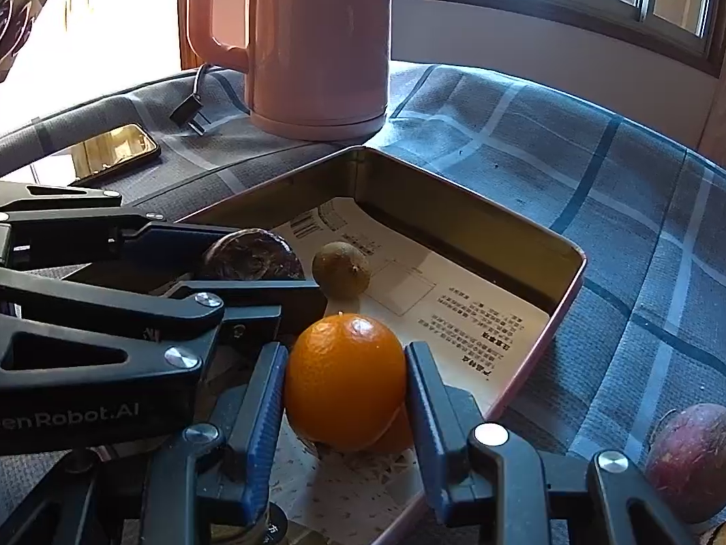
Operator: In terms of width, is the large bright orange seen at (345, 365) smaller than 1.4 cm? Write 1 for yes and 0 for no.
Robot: 0
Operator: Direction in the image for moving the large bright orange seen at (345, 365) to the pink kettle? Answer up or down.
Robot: up
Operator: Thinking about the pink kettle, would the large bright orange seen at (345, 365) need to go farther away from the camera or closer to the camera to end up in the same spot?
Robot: farther
